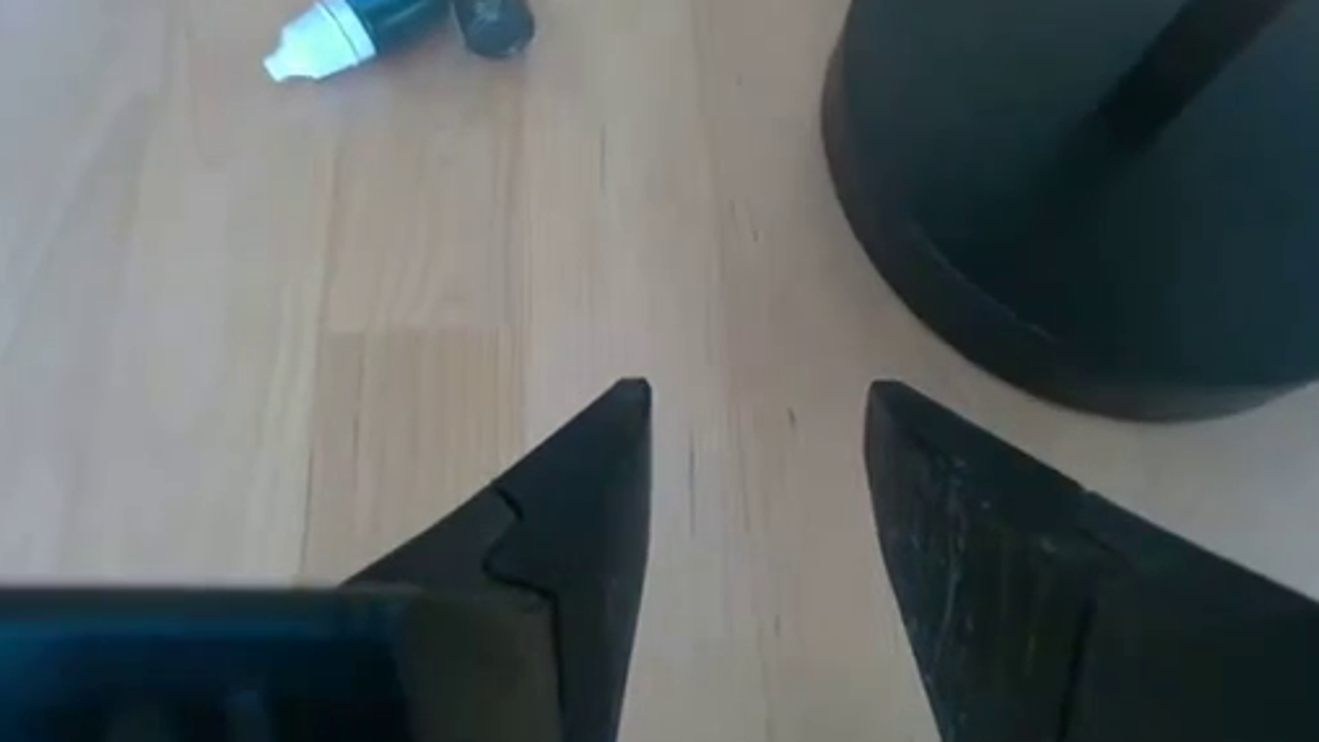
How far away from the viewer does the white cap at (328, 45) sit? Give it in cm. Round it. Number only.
21
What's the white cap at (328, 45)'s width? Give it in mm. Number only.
15
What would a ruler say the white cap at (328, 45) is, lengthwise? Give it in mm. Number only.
25
